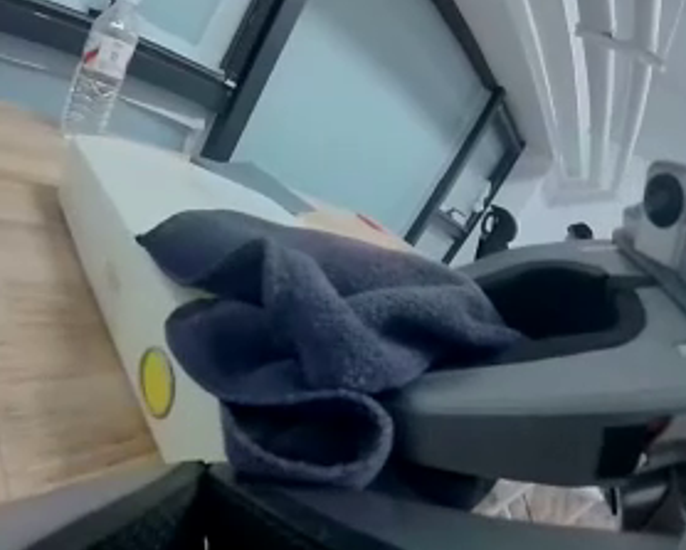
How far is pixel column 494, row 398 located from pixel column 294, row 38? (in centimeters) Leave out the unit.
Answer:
142.6
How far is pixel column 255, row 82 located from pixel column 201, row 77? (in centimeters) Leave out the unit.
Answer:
17.8
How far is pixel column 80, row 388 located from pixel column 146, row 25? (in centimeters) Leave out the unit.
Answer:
111.2
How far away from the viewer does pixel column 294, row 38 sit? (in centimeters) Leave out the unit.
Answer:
121.4
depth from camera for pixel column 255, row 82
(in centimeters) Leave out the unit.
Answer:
109.5
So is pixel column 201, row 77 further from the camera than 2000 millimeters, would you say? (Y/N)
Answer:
N
